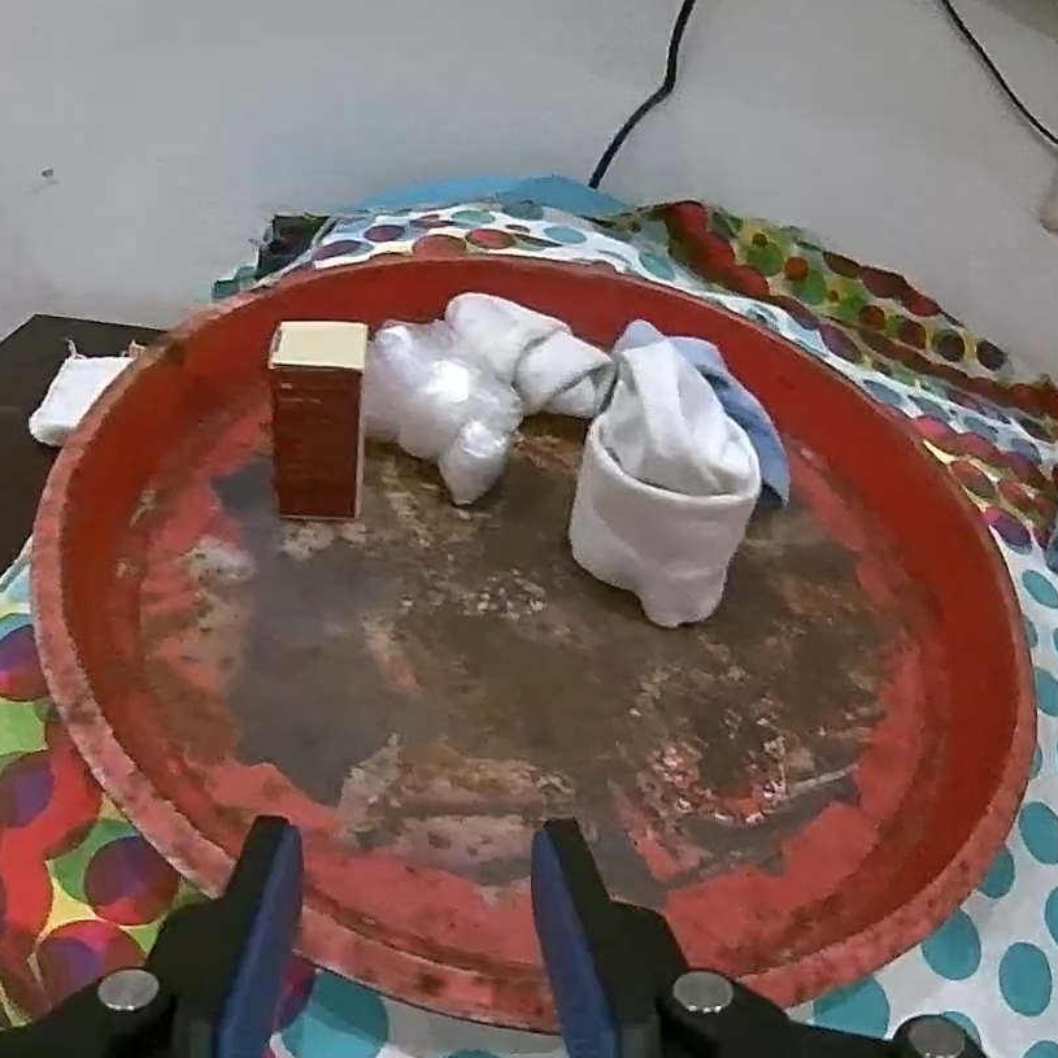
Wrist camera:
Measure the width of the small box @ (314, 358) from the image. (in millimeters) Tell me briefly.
The width of the small box @ (314, 358) is 28 millimeters.
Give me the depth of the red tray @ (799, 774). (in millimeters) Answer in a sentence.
Measured from the camera, the red tray @ (799, 774) is 214 millimeters away.
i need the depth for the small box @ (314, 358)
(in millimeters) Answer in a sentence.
The small box @ (314, 358) lies at roughly 225 millimeters from the camera.
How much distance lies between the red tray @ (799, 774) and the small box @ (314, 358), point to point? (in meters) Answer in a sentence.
The vector from the red tray @ (799, 774) to the small box @ (314, 358) has a length of 0.19 meters.
